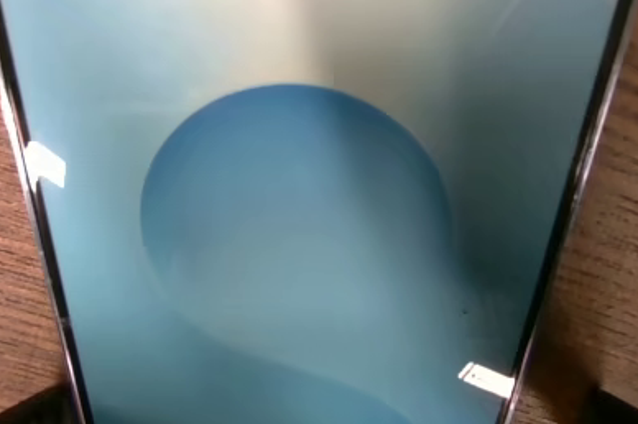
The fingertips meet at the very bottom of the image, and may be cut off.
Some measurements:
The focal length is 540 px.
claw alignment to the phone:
Left 0.00 m / up 0.06 m.
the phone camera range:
0.07 m.
